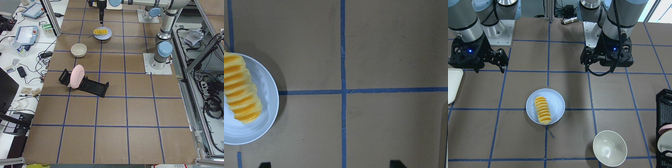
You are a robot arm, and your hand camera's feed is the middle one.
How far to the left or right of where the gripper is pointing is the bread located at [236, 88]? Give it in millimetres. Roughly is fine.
169 millimetres left
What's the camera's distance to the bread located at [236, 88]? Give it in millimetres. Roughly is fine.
387 millimetres
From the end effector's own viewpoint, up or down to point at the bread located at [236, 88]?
up
